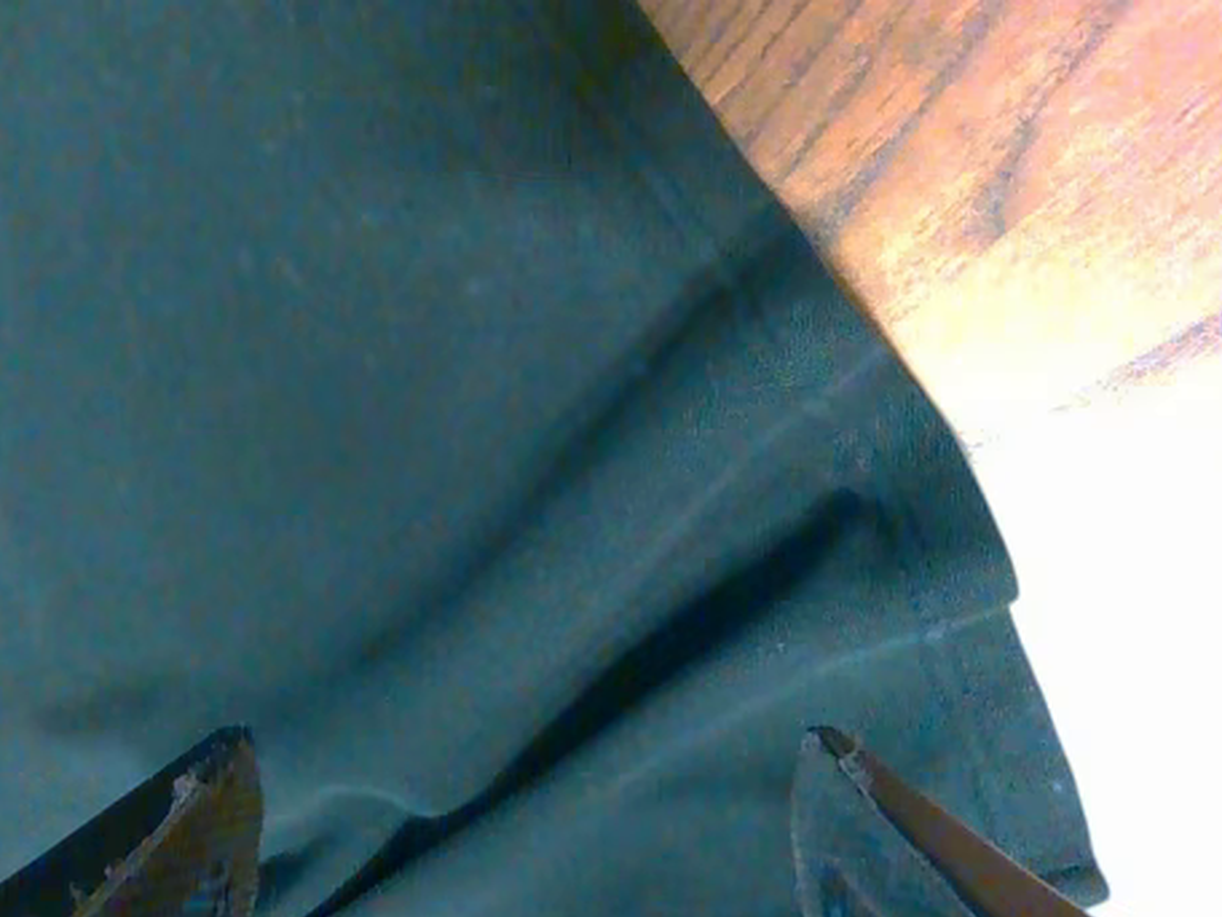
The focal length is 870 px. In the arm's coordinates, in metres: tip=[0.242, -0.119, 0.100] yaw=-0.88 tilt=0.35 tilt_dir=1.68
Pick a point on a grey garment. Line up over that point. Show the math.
Grey garment: at (293, 384)
Spot straight below the gripper: (671, 519)
Gap right in the image ≈ -0.097 m
Gap up in the image ≈ 0.027 m
Image right, in the arm's axes = (cos(yaw), sin(yaw)) = (cos(-0.88), sin(-0.88)) = (0.637, -0.771)
Image up, in the arm's axes = (-sin(yaw), cos(yaw)) = (0.771, 0.637)
Move = gap right × image right + gap up × image up = -0.097 × (0.637, -0.771) + 0.027 × (0.771, 0.637) = (-0.041, 0.092) m
Goal = tip + move = (0.242, -0.119) + (-0.041, 0.092) = (0.201, -0.027) m
Length of the move = √((-0.041)² + 0.092²) = 0.101 m
Already lined up (within 0.02 m)? 0.101 ≥ 0.02, so no
